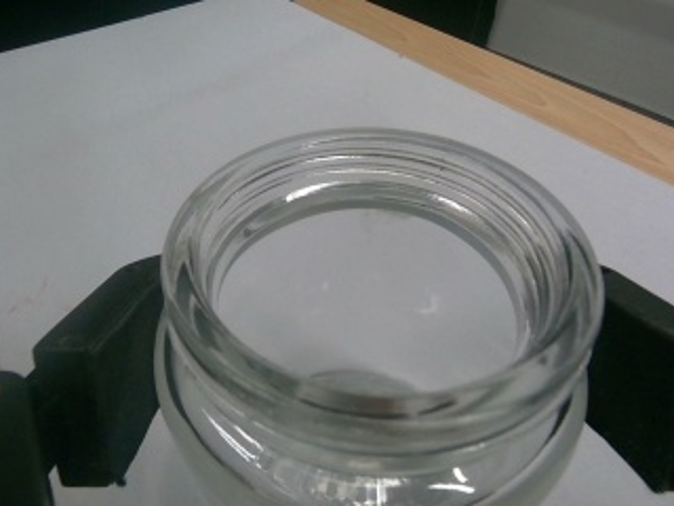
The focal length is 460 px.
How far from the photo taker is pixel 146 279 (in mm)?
83

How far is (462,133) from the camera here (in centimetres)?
27.8

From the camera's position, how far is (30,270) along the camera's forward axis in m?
0.196

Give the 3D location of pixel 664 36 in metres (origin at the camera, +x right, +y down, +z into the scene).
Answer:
(0.989, -0.653, 1.418)

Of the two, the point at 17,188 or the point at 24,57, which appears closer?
the point at 17,188

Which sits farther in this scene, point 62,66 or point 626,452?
point 62,66

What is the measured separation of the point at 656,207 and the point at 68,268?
0.284m

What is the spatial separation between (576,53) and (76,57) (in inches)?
67.78

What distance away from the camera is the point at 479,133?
0.278 meters

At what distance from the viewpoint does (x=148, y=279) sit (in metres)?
0.084

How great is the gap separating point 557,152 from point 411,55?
178 millimetres

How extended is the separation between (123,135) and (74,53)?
14.1cm

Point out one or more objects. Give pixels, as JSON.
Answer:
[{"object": "jar", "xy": [380, 317]}]

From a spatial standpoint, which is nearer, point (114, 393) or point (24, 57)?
point (114, 393)

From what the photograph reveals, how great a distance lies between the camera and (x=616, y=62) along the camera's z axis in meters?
1.541

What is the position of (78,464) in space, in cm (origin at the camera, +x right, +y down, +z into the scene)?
(-4.0, 3.3, 6.8)

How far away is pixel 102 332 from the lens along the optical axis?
2.65 inches

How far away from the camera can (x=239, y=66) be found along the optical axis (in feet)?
1.104
